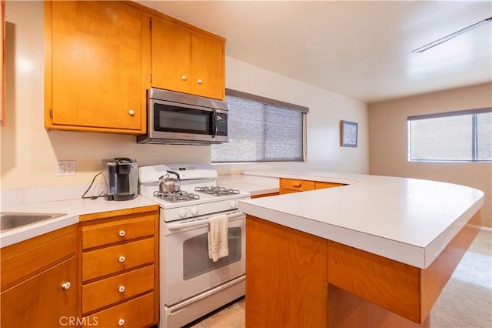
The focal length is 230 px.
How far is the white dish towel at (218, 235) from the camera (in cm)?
162.1
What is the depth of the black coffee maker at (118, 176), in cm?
165.4
